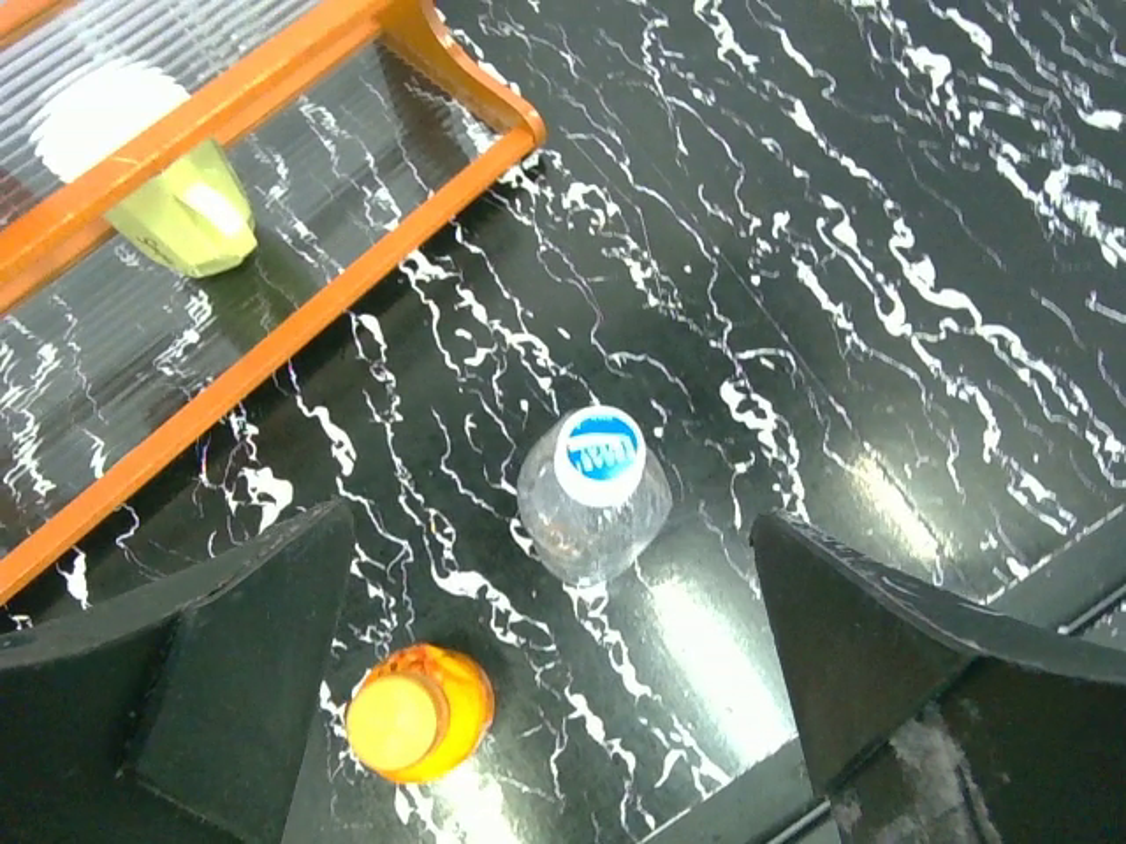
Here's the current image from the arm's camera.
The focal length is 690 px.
Q: I'm about to grab the blue-and-white cap at (600, 447). How wide is it?
A: 1.2 inches
Q: What's the distance from my viewpoint to the bottle at (592, 487)?
A: 9.3 inches
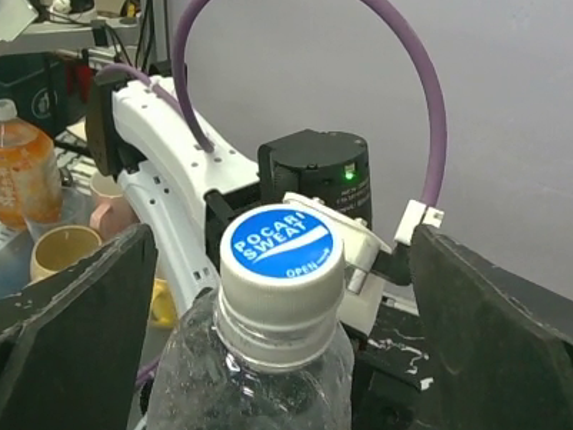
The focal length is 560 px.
Q: I'm about to grab the white bottle cap at (283, 265). How wide is it?
A: 1.1 inches
Q: What's the distance from my viewpoint to the white bottle cap at (283, 265)?
A: 4.9 inches
